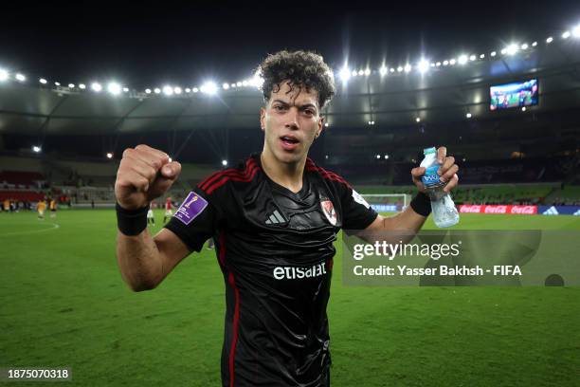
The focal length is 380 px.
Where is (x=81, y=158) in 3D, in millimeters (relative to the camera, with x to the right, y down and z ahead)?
(-25644, -4264, 47312)

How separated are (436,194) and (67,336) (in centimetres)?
460

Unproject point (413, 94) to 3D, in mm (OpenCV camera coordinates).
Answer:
(13404, -10733, 41594)

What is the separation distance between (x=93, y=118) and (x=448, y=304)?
152 ft

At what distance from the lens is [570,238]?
13.7 metres

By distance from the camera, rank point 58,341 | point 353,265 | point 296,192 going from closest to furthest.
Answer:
point 296,192 → point 58,341 → point 353,265

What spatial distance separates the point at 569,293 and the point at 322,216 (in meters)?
7.09

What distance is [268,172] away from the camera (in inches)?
81.0

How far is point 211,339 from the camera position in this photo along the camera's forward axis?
4566 mm

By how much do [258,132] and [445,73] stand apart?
23.6 meters

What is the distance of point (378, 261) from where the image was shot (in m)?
10.4

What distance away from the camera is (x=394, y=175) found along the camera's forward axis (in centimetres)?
5075

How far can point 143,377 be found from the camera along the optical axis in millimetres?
3631

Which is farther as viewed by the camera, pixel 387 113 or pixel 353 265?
pixel 387 113

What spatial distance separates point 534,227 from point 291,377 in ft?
64.6

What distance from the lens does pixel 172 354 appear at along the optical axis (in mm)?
4152

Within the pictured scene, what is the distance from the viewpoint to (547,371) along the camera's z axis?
12.3ft

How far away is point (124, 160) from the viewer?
1376mm

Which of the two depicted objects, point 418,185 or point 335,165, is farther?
point 335,165

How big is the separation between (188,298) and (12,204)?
3445 centimetres

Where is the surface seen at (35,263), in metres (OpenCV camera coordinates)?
(-6.32, 1.73, 9.54)

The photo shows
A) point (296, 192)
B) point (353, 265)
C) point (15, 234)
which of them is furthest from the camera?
point (15, 234)

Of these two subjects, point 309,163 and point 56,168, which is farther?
point 56,168
